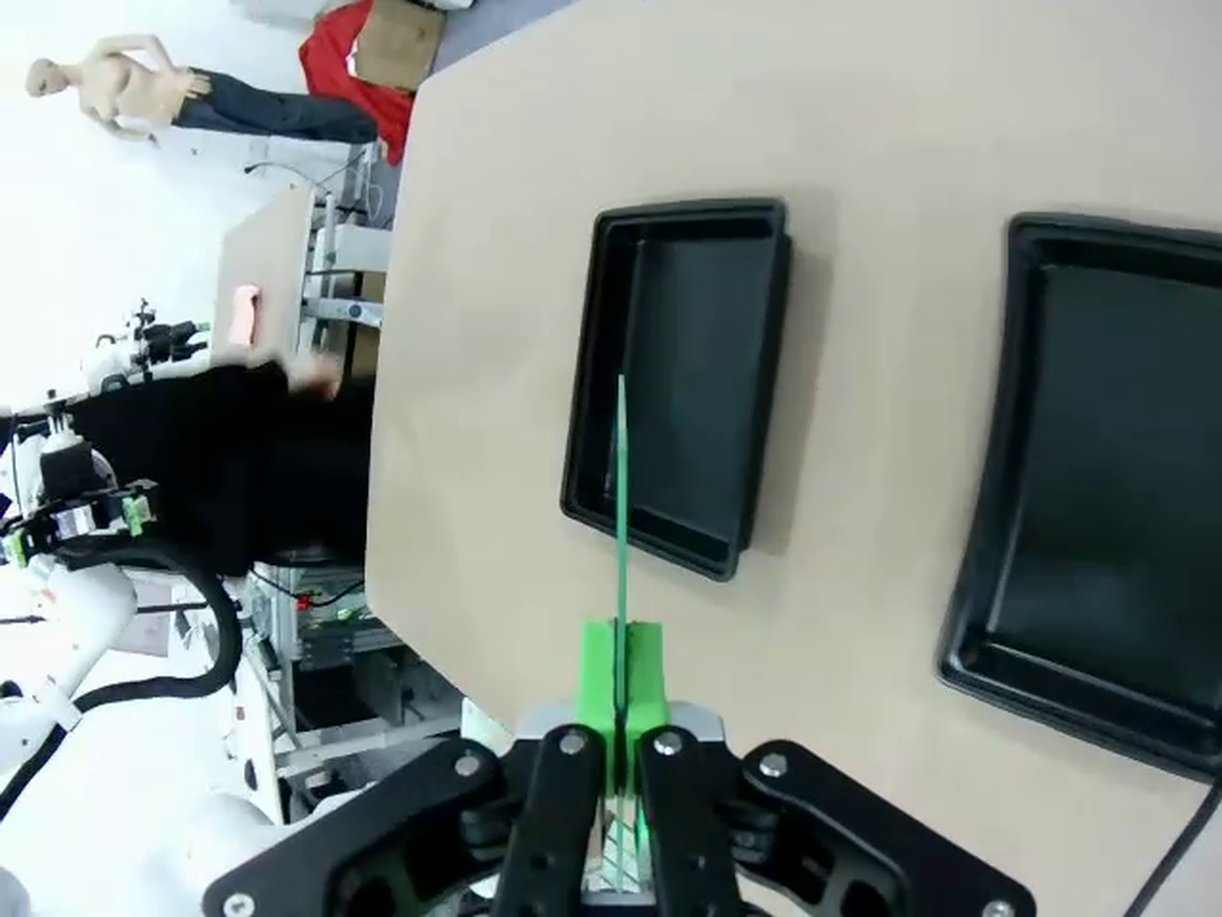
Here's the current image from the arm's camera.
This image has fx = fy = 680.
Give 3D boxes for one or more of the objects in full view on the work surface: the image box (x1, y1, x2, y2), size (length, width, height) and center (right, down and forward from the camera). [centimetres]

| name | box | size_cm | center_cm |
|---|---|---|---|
| black plastic tray | [561, 199, 790, 581] | [18.9, 13.8, 3.2] | [3.7, -4.4, 37.2] |

